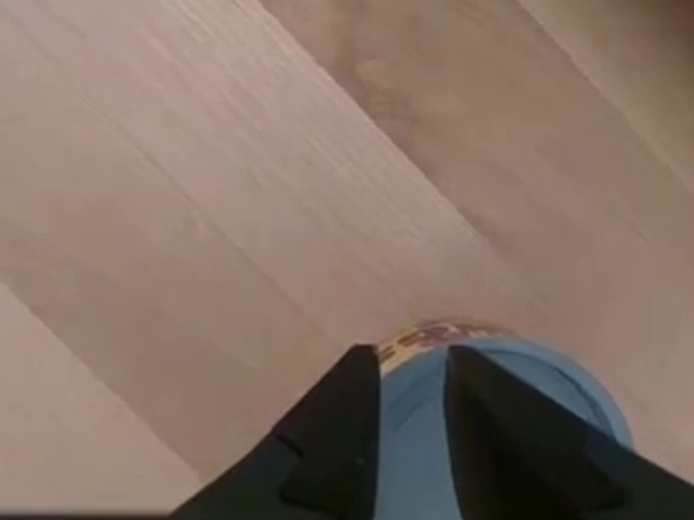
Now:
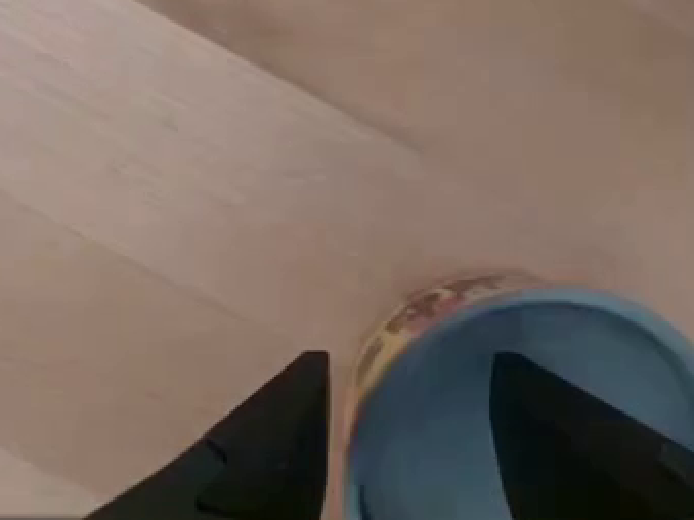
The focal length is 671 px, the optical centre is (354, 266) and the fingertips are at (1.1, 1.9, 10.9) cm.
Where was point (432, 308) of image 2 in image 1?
[442, 335]
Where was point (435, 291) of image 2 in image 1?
[445, 326]
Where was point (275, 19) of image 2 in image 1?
[422, 112]
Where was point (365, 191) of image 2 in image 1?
[431, 249]
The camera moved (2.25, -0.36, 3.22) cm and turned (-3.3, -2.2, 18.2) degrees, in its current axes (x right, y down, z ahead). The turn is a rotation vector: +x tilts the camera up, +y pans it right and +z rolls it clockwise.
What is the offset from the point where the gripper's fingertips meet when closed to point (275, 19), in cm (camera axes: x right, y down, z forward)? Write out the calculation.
Match in image 1: (422, 112)
Lens distortion: small
Corrected for the turn = (422, 112) rotated by (3.3, 2.2, -18.2) degrees = (390, 53)
Disparity in x = 390 - 275 = 115 px
Pixels from centre = 390 - 354 = 36 px
Depth = (focal length * move right - pixels from centre * move ahead) / disparity = (671 * 2.25 - 36 * 3.22) / 115 = (1509.75 - 115.92) / 115 = 1393.83 / 115 = 12.1 cm
Right of the camera = (x - centre x) * depth / focal length = (275 - 354) * 12.1 / 671 = -1.4 cm
Down from the camera = (y - centre y) * depth / focal length = (19 - 266) * 12.1 / 671 = -4.5 cm
From the fingertips = (right, down, depth) - fingertips = (-1.4, -4.5, 12.1) - (1.1, 1.9, 10.9) = (-2.5, -6.4, 1.2) cm
Would closing now pinch that exact spot? no
